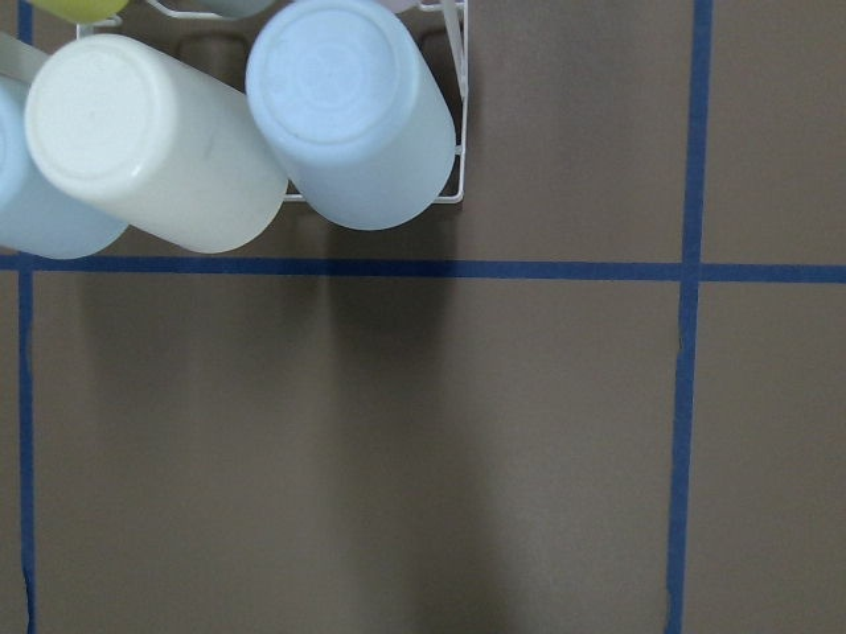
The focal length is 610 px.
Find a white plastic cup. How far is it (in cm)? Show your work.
Position in the image: (134, 132)
Opposite edges: (122, 218), (192, 69)
Apparent span = sqrt((192 - 122)**2 + (218 - 69)**2) = 165 px
True span ~ 5.9 cm
Depth = focal length * true span / apparent span = 610 * 5.9 / 165 = 21.8 cm
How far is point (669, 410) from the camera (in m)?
0.341
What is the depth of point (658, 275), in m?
0.338
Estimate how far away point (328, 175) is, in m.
0.205
